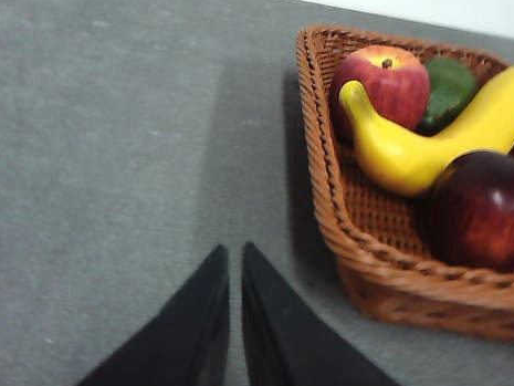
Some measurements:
**Which way could the red apple slide in the image and risk hitting the plum, right or left?**
right

**Looking from the bottom of the picture upward, is the plum seen later than the yellow banana?**
no

**Measuring x from the photo's centre, increasing to the right, is the red apple's horizontal error negative or positive?**
positive

**To nudge the plum with the gripper, which way should the gripper head, right or left, from the camera's view?**
right

**Does the left half of the photo contain less or more of the yellow banana than the right half?**
less

